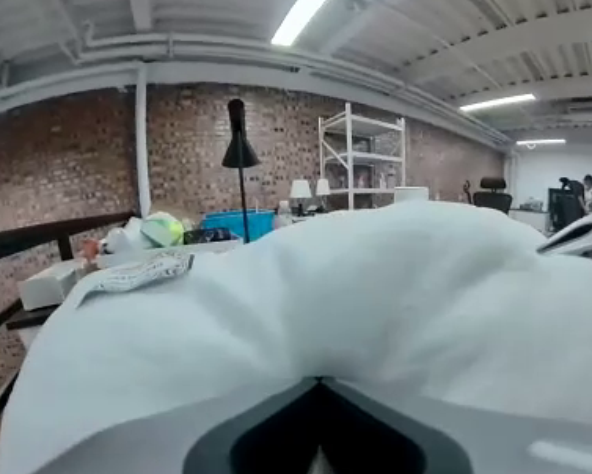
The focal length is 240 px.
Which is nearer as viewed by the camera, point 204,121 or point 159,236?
point 159,236

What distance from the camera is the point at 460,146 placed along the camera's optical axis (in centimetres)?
434.0

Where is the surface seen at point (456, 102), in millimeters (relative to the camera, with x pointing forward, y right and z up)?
(3754, 3015, 2680)

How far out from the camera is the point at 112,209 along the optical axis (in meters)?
2.266

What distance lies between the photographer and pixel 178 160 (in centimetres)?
250.1

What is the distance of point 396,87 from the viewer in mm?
3063

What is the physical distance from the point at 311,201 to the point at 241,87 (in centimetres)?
169.3

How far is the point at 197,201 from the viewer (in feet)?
8.626

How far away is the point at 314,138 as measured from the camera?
3108 millimetres

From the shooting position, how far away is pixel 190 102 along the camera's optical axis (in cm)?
247.1

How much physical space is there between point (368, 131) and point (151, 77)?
2736mm

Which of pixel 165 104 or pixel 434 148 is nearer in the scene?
pixel 165 104

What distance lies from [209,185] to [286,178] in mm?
951

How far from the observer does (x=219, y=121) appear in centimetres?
262.1

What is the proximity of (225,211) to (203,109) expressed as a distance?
3.998ft

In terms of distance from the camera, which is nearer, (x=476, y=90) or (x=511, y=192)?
(x=476, y=90)

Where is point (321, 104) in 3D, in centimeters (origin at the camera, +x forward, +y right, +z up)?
(308.4, 32.4, 183.7)
